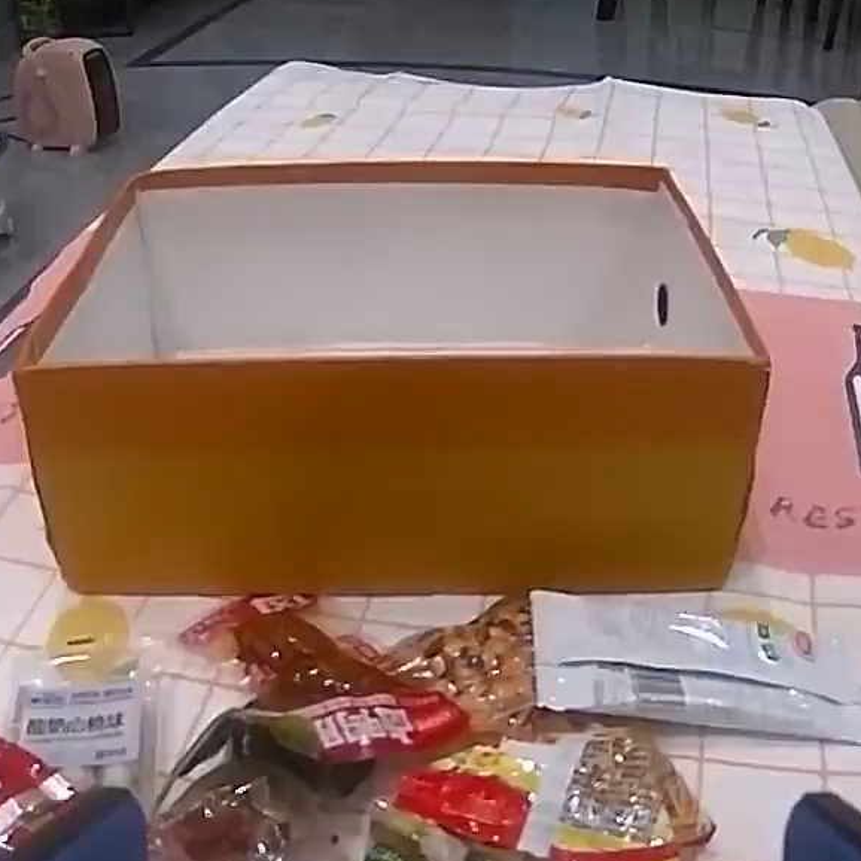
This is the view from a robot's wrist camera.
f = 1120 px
### If this photo were rotated 180 degrees, would the white packet @ [671, 663] end up right of centre?
No.

### Measured horizontally, which side edge of the photo is a longer distance from the orange-rimmed box @ [289, 373]: left or right?
Right.

